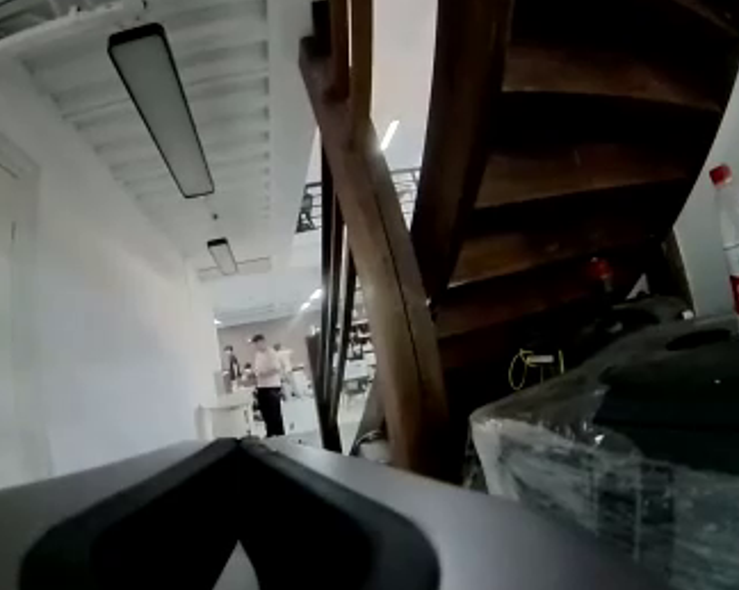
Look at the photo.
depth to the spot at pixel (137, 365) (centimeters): 179.4
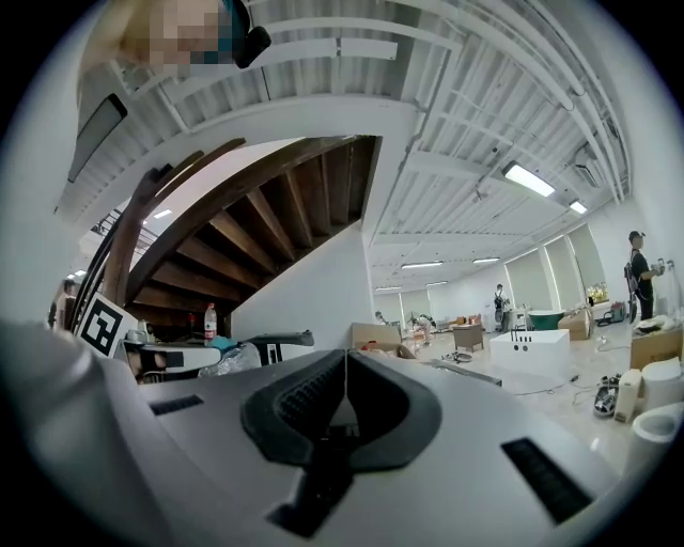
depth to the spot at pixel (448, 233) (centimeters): 300.4
